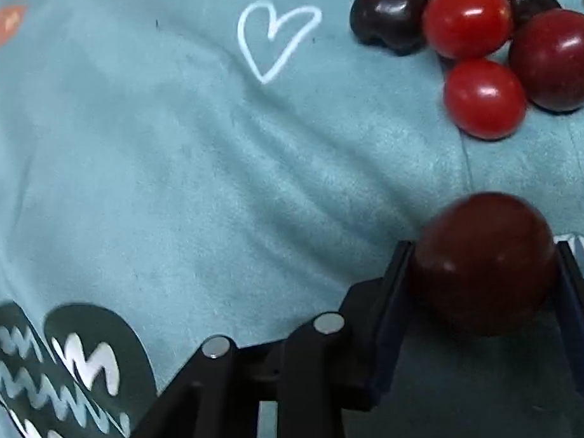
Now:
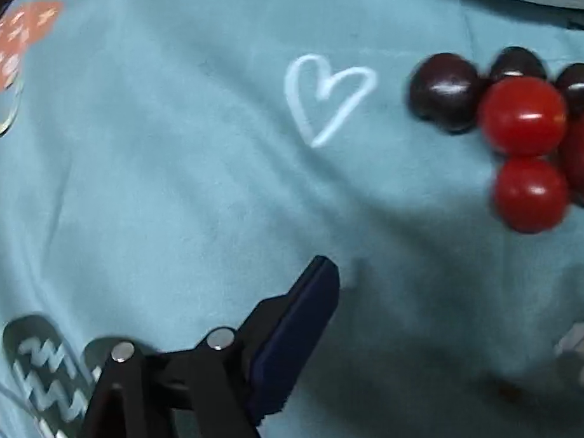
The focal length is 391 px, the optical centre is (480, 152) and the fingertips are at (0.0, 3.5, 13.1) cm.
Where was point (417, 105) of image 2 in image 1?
[361, 28]
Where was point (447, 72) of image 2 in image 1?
out of view
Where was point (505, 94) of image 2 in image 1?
out of view
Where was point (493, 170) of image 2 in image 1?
[443, 82]
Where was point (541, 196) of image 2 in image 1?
[494, 97]
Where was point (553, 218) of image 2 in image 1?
[510, 121]
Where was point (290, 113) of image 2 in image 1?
[241, 55]
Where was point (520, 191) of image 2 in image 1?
[471, 94]
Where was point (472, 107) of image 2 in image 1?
[416, 21]
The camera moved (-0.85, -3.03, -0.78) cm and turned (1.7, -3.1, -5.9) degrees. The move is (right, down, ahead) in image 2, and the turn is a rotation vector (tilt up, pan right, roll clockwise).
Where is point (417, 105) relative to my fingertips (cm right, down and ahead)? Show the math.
Match in image 1: (361, 28)
Lens distortion: too large to triangulate
Depth by eye ~ 15.6 cm
Right of the camera = (x - centre x) * depth / focal length = (417 - 480) * 15.6 / 391 = -2.5 cm
Down from the camera = (y - centre y) * depth / focal length = (105 - 152) * 15.6 / 391 = -1.9 cm
From the fingertips = (right, down, depth) - fingertips = (-2.5, -1.9, 15.6) - (0.0, 3.5, 13.1) = (-2.5, -5.4, 2.5) cm
Between the fingers? no
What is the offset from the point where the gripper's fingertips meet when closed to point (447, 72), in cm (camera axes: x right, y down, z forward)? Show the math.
Match in image 1: out of view, so can't triangulate
Depth by eye ~ 15.3 cm
Right of the camera = (x - centre x) * depth / focal length = (447 - 480) * 15.3 / 391 = -1.3 cm
Down from the camera = (y - centre y) * depth / focal length = (72 - 152) * 15.3 / 391 = -3.1 cm
From the fingertips = (right, down, depth) - fingertips = (-1.3, -3.1, 15.3) - (0.0, 3.5, 13.1) = (-1.3, -6.6, 2.2) cm
Between the fingers? no
